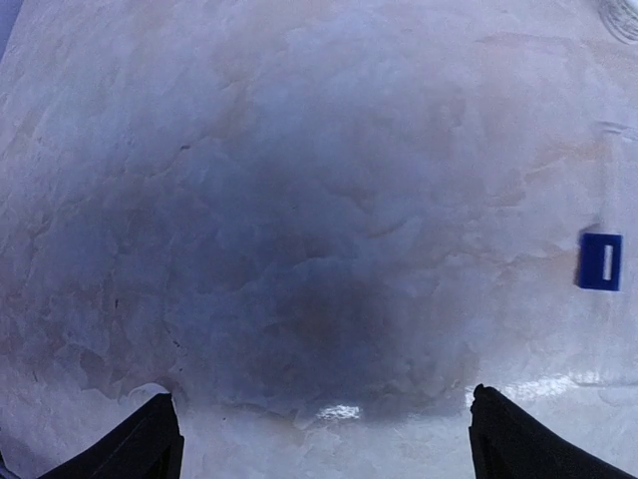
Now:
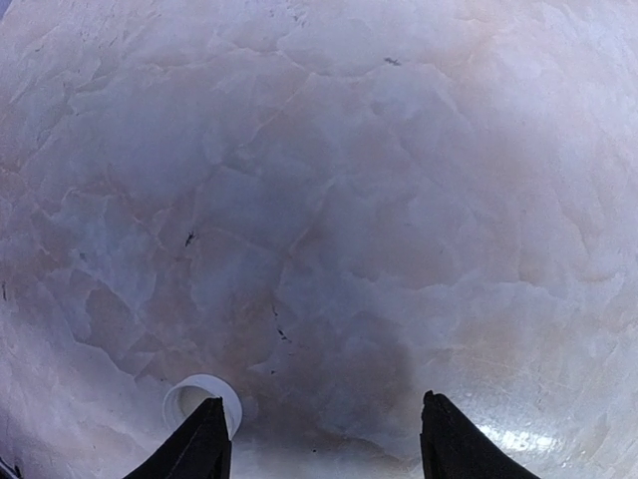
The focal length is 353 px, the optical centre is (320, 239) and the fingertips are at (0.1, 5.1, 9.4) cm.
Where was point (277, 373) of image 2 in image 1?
[183, 369]
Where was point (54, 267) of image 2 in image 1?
[58, 348]
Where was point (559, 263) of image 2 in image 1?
[341, 233]
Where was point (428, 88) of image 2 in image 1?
[209, 153]
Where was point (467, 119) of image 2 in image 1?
[237, 161]
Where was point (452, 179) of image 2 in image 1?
[237, 208]
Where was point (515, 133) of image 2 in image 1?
[274, 153]
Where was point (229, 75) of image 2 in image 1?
[107, 197]
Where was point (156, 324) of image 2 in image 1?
[116, 361]
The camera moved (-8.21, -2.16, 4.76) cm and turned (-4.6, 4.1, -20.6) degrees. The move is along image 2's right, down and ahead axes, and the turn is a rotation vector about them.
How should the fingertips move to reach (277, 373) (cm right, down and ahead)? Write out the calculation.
In image 1: (183, 369)
Lens distortion: too large to triangulate
Depth ≈ 11.0 cm
Right of the camera ≈ -1.4 cm
Down from the camera ≈ 4.4 cm
Offset = (right, down, depth) - fingertips = (-1.4, 4.4, 11.0) - (0.1, 5.1, 9.4) = (-1.5, -0.7, 1.6) cm
If I closed now, would that point be between the fingertips? no
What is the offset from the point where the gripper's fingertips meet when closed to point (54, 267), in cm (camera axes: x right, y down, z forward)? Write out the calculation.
In image 1: (58, 348)
Lens distortion: too large to triangulate
Depth ≈ 11.9 cm
Right of the camera ≈ -11.2 cm
Down from the camera ≈ 1.2 cm
Offset = (right, down, depth) - fingertips = (-11.2, 1.2, 11.9) - (0.1, 5.1, 9.4) = (-11.3, -3.9, 2.5) cm
If I closed now, would that point be between the fingertips? no
